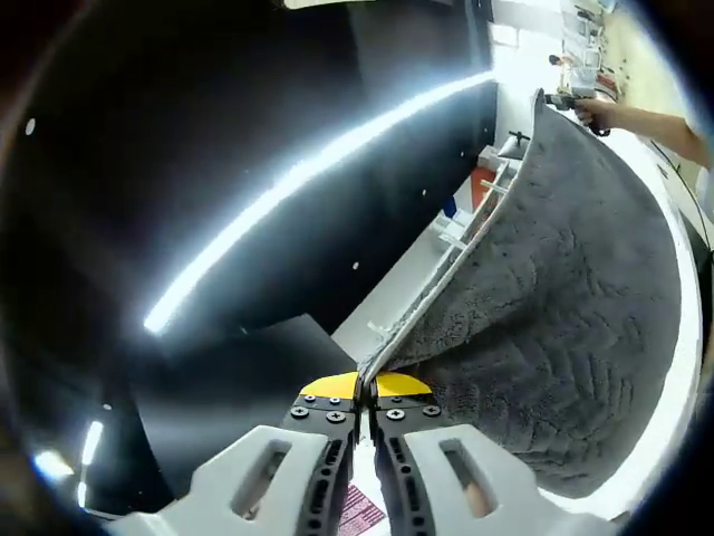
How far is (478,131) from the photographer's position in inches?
159.17

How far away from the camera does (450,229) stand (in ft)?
10.085

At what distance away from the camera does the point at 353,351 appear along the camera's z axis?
2993mm

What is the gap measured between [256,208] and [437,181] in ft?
10.221

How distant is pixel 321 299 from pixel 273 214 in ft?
4.148

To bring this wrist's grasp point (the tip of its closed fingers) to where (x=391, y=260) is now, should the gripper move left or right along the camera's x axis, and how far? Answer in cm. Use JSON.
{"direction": "right", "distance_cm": 45.4}

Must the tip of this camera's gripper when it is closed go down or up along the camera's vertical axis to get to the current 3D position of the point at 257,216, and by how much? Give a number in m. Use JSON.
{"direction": "up", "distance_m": 0.415}

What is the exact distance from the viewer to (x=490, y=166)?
4283 mm

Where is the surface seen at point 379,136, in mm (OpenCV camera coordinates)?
(208, -1455, 2343)

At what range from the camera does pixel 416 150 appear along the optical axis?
2896 mm

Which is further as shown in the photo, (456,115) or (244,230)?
(456,115)

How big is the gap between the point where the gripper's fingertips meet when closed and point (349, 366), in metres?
0.546

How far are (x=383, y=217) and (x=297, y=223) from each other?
127.5 centimetres

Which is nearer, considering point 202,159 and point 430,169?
point 202,159

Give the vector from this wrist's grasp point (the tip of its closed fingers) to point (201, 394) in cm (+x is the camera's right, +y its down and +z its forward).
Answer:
(-34.5, 22.7, 24.3)

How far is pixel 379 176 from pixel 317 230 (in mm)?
1011

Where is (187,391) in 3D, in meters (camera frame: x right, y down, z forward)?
(-0.382, 0.273, 0.359)

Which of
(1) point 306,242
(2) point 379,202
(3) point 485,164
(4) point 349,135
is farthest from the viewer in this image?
(3) point 485,164

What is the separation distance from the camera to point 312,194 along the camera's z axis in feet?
6.880

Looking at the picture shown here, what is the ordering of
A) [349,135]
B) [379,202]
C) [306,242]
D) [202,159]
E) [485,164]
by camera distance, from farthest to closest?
[485,164]
[379,202]
[306,242]
[349,135]
[202,159]

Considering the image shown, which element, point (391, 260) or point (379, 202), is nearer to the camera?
point (379, 202)

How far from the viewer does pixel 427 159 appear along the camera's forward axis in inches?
124.82

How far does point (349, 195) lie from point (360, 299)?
1.590 metres

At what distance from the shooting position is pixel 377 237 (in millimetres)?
3090

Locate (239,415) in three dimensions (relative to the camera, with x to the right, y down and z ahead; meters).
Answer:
(-0.250, 0.305, 0.364)

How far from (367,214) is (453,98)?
263.9 cm

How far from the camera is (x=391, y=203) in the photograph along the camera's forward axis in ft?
9.818
